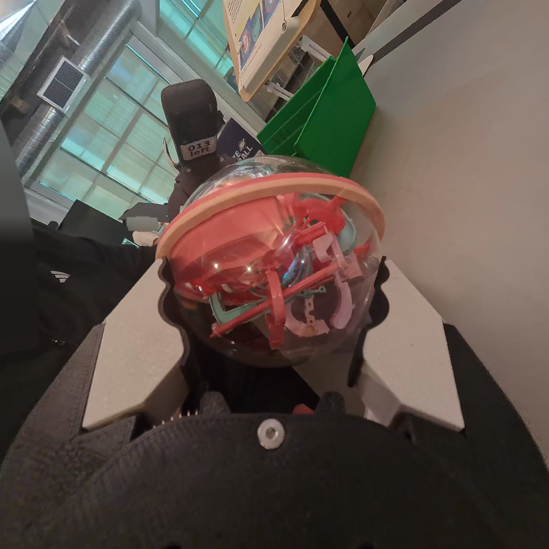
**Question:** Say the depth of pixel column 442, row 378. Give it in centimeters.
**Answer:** 6.5

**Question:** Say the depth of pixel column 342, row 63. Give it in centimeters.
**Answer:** 32.5

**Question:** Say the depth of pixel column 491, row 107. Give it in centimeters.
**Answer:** 21.5

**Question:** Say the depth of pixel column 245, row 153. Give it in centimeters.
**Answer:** 77.2

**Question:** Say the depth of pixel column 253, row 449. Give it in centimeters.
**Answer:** 4.7

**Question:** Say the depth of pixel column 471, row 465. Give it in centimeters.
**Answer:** 4.8

